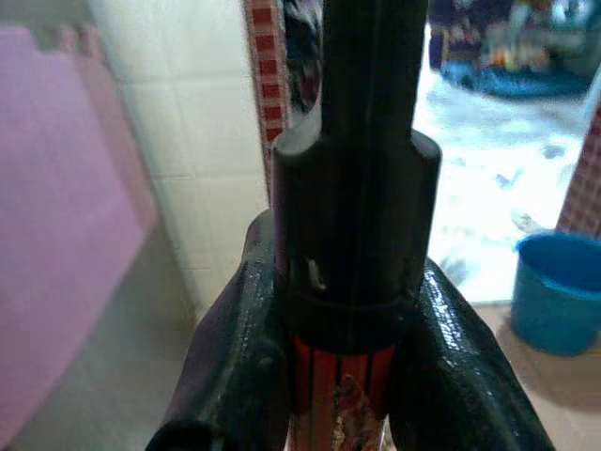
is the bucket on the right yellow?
no, it's blue
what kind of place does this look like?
it looks like a tiled room with an opening onto a brighter area.
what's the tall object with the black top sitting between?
the two gripper fingers
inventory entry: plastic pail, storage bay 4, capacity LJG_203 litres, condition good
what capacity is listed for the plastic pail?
the listed capacity is LJG_203 litres.
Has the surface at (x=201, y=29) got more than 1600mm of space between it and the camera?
no
